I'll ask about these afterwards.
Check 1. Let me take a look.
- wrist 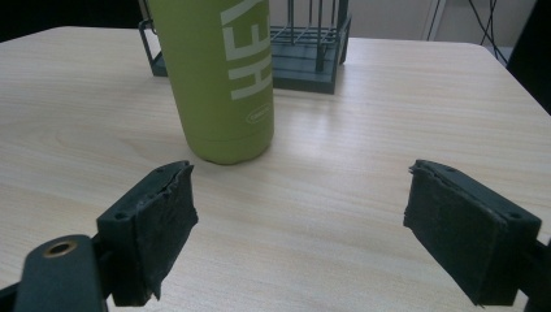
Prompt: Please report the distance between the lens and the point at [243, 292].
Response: I'd estimate 0.134 meters.

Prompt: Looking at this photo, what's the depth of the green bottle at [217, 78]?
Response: Its depth is about 0.168 meters.

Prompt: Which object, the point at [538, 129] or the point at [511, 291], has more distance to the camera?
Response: The point at [538, 129] is the more distant one.

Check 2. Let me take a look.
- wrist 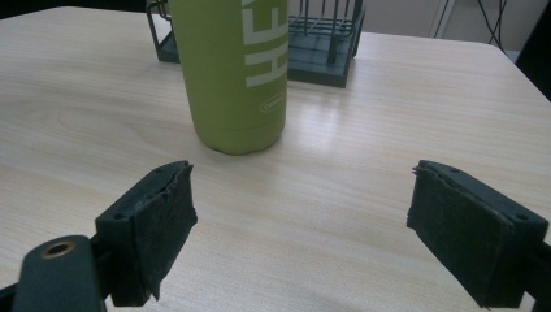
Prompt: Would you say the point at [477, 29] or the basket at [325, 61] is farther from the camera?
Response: The point at [477, 29] is the more distant one.

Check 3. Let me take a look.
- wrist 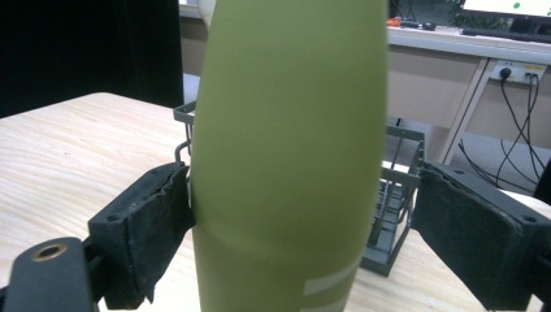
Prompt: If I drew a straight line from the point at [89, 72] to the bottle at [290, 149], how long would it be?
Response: It's about 1.466 meters.

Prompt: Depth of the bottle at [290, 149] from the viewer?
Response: About 0.064 meters from the camera.

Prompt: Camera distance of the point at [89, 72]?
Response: Maybe 1.225 meters.

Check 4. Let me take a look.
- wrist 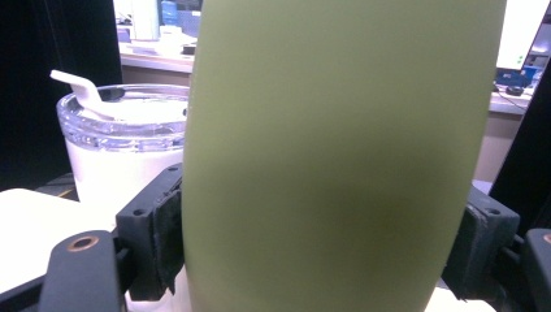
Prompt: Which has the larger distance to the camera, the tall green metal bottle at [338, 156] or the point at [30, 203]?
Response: It's the point at [30, 203].

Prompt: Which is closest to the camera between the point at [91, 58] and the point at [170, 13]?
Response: The point at [91, 58], by the look of it.

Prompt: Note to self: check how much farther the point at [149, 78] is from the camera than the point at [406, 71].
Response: Roughly 1.526 meters.

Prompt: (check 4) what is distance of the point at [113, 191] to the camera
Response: Depth: 0.158 meters.

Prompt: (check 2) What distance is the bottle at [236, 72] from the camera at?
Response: I'd estimate 0.163 meters.

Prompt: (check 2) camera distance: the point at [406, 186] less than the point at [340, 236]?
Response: Nope.

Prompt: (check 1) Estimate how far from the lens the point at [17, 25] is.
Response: Depth: 1.060 meters.

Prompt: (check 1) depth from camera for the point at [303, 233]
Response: About 0.161 meters.

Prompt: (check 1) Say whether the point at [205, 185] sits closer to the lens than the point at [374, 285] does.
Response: Nope.

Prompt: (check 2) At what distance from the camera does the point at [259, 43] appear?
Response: Maybe 0.157 meters.

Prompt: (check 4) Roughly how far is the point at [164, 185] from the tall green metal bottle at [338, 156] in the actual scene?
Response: Roughly 0.055 meters in a straight line.

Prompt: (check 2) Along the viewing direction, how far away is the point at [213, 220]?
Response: Close to 0.159 meters.

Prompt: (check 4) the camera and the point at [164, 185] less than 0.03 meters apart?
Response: Nope.

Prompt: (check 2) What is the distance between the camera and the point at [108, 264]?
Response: I'd say 0.061 meters.

